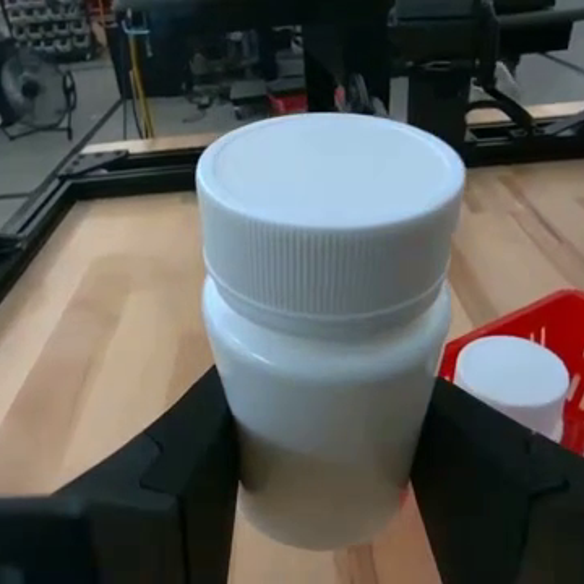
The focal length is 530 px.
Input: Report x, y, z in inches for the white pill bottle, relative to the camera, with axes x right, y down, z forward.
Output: (0.3, -0.5, 2.4)
